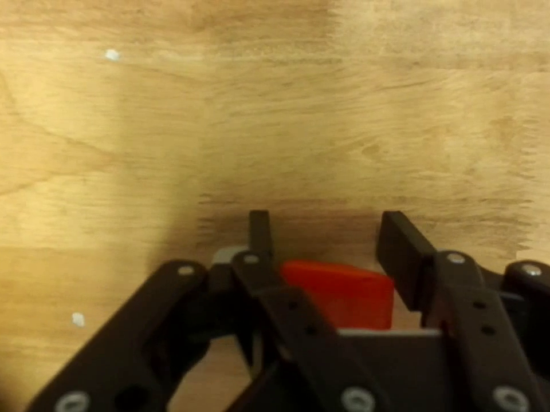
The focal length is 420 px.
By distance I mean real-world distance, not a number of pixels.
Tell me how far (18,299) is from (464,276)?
0.535 feet

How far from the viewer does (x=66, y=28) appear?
0.163 meters

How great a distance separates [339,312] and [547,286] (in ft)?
0.208

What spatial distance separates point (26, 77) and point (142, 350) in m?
0.132

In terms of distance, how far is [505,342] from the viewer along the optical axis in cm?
8.6

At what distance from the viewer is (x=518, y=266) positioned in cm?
12.3

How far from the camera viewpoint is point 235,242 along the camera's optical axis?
0.556 ft

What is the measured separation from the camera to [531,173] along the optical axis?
0.177 meters

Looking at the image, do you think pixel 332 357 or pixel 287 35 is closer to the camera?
pixel 332 357

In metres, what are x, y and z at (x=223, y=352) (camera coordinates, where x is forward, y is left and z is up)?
(0.171, 0.021, -0.060)

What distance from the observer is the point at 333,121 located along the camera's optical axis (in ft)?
0.560

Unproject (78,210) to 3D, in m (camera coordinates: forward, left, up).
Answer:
(0.165, 0.079, -0.002)

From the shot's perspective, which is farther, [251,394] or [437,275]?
[437,275]

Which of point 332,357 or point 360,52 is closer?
point 332,357

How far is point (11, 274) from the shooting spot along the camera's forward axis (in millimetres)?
164

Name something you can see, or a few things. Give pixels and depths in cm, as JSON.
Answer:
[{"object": "orange block", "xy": [337, 294], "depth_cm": 15.2}]

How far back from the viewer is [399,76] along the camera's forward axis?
0.172 meters

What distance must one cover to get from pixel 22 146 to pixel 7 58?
0.035 metres
